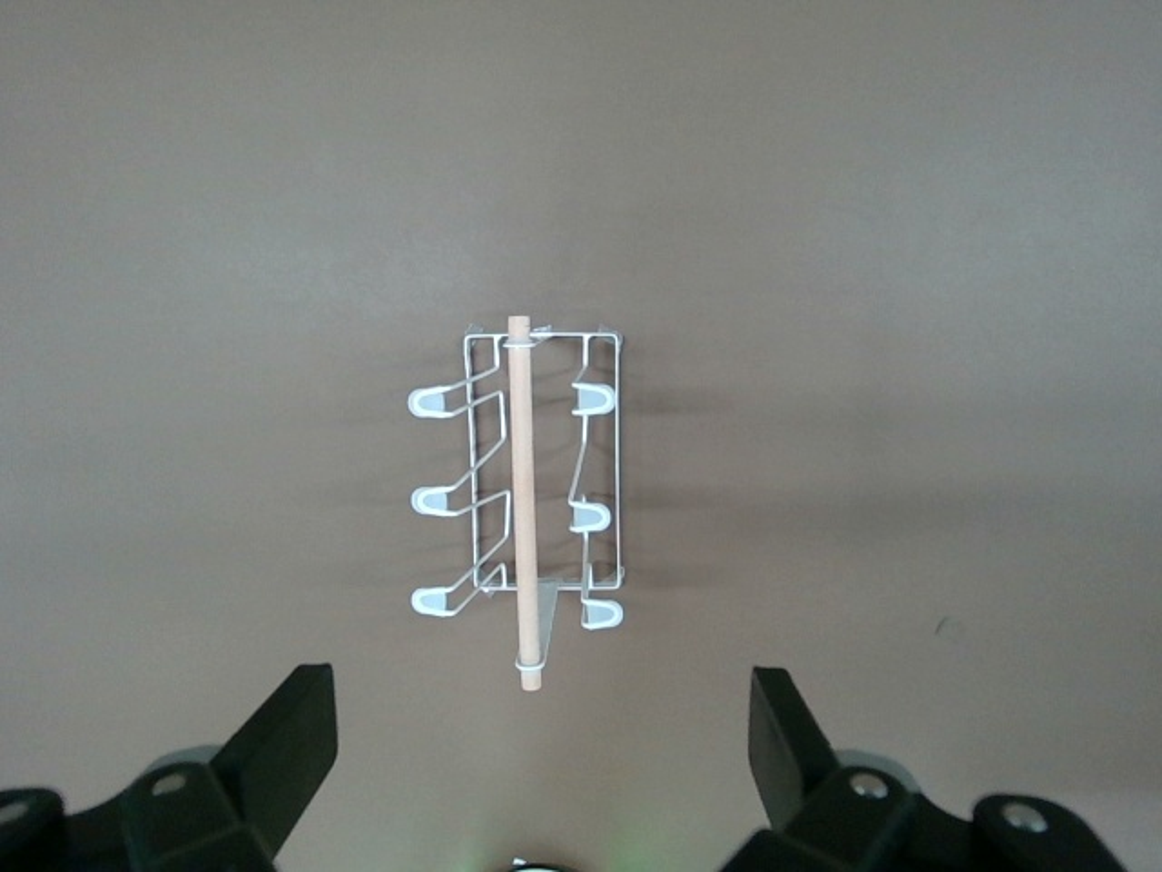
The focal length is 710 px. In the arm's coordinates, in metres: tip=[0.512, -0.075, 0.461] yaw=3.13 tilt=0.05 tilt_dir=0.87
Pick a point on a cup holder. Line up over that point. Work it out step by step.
Cup holder: at (529, 527)
Spot straight below the gripper: (592, 447)
Error right in the picture ≈ -0.038 m
Error up in the picture ≈ -0.028 m
Picture right, in the arm's axes = (cos(yaw), sin(yaw)) = (cos(3.13), sin(3.13)) = (-1.000, 0.012)
Picture up, in the arm's axes = (-sin(yaw), cos(yaw)) = (-0.012, -1.000)
Move = error right × picture right + error up × picture up = -0.038 × (-1.000, 0.012) + (-0.028) × (-0.012, -1.000) = (0.038, 0.028) m
New position = tip + move = (0.512, -0.075) + (0.038, 0.028) = (0.550, -0.047) m
Distance to move = √(0.038² + 0.028²) = 0.047 m
Lined up before moving (within 0.02 m)? 0.047 ≥ 0.02, so no
